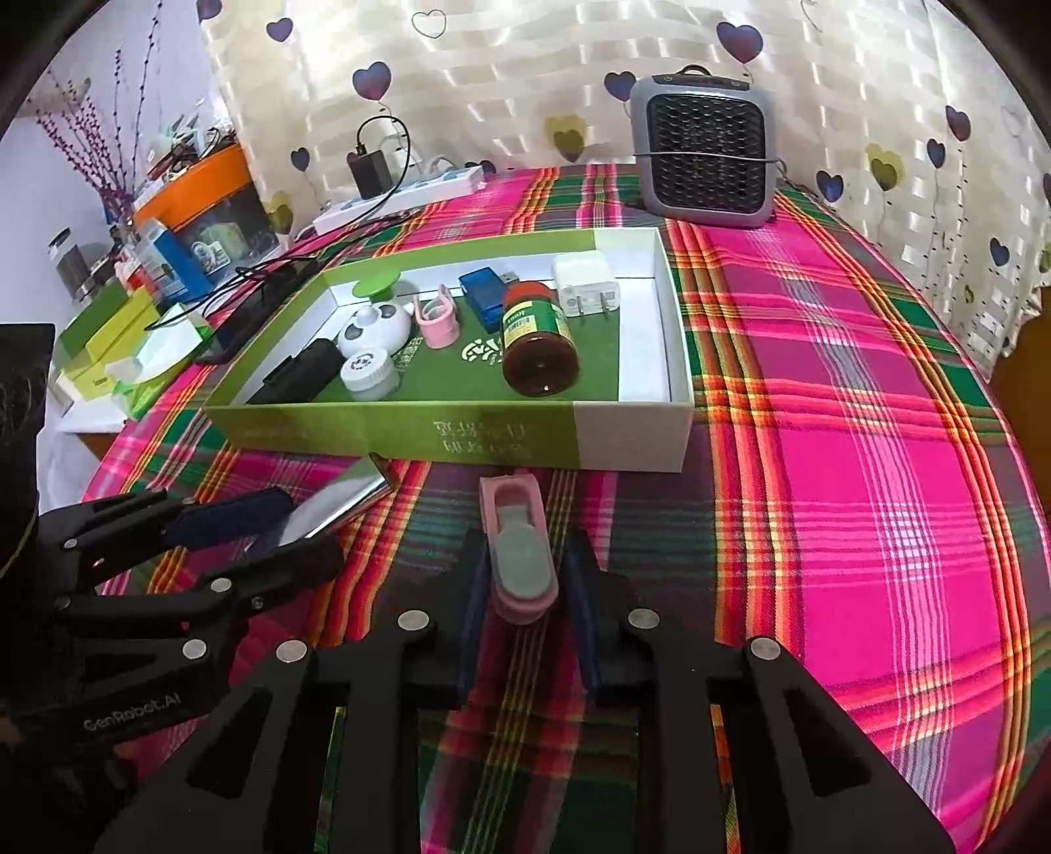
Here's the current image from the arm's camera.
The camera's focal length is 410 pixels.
Question: An arrow drawn on the photo from the pink clip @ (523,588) to the grey fan heater points which way horizontally, right or left?
Answer: right

Question: Of the statements the grey fan heater is nearer or the pink clip is nearer, regarding closeness to the lens, which one is an error?
Answer: the grey fan heater is nearer

Question: Would the grey fan heater need a longer hook than the pink clip to pull it in to the camera?
Answer: yes

Question: Sweeping a sheet leftward across the whole view, which ends up covered last: the pink clip or the grey fan heater?
Answer: the pink clip

